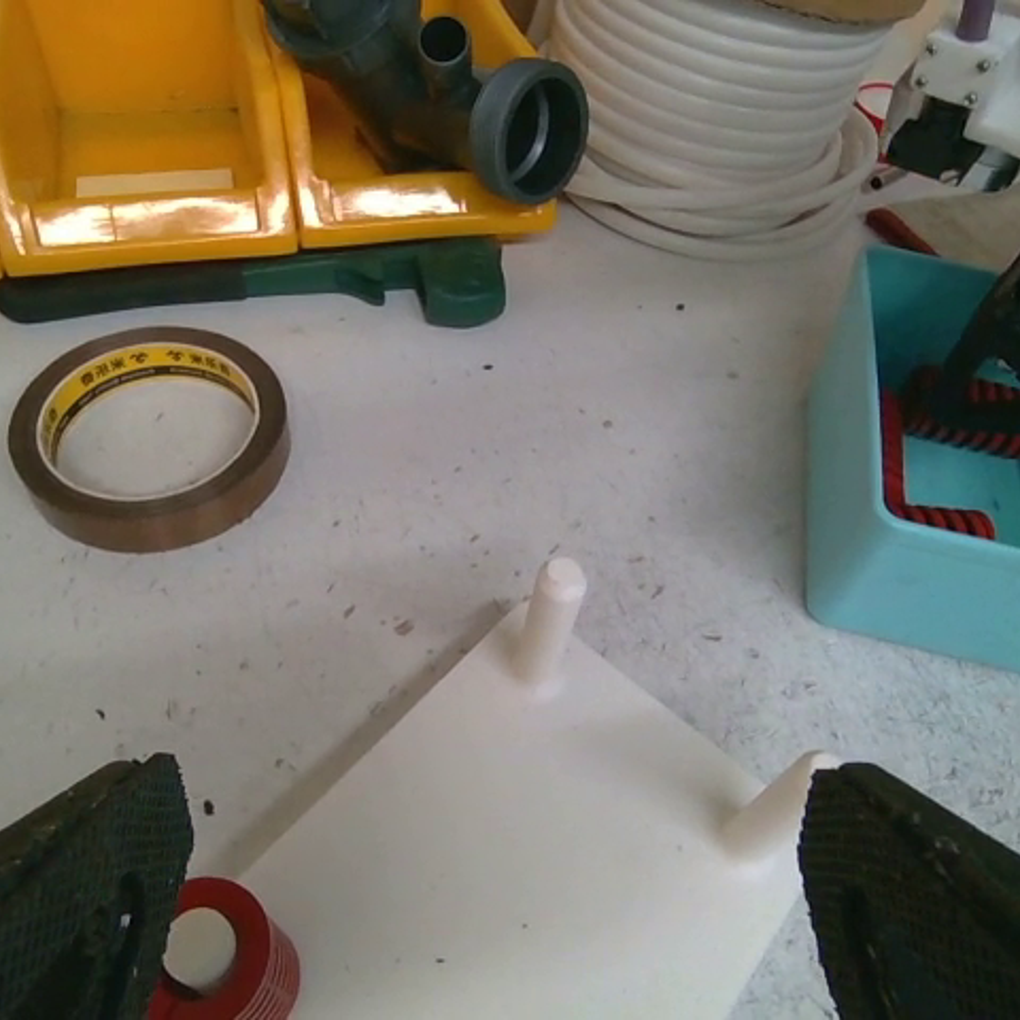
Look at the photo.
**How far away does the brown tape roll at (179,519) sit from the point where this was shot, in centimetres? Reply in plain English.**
In this image, the depth of the brown tape roll at (179,519) is roughly 29 cm.

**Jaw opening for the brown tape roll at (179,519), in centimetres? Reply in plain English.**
The estimated width of the brown tape roll at (179,519) is 10 cm.

